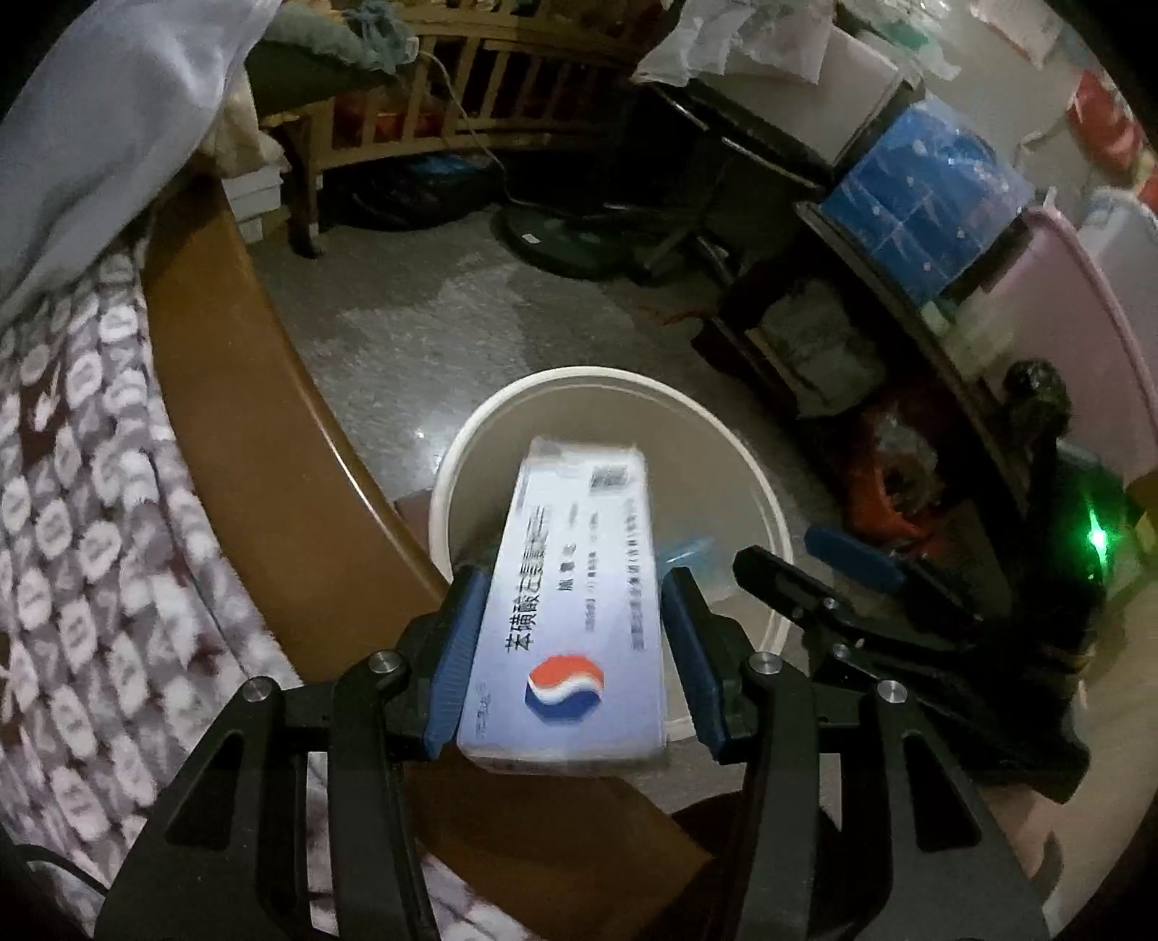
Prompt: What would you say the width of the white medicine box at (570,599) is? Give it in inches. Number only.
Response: 1.7

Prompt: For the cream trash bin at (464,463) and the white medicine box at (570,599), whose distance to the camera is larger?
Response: cream trash bin

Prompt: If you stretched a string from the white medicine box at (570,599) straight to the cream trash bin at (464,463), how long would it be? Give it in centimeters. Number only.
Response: 18.7

